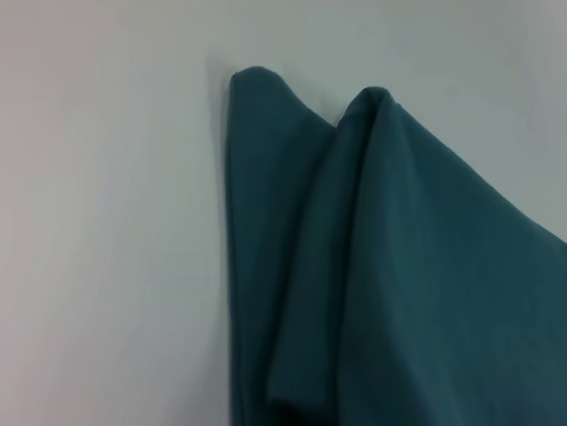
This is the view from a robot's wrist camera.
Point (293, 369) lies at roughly 217 millimetres from the camera.
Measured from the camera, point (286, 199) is 263 millimetres away.
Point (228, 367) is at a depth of 203 millimetres.
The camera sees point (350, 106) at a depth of 328 millimetres.
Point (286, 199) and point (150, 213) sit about 66 millimetres from each other.
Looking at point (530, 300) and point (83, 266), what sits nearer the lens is point (83, 266).
